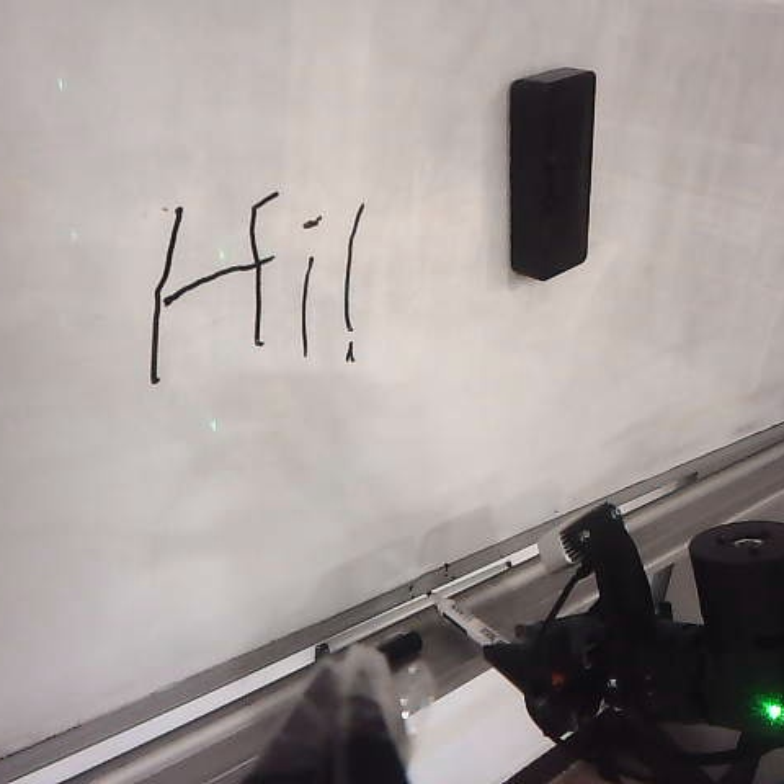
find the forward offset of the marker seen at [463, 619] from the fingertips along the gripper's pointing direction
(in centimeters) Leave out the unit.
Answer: 27.7
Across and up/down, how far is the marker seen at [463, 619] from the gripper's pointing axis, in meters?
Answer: 0.050 right, then 0.238 down
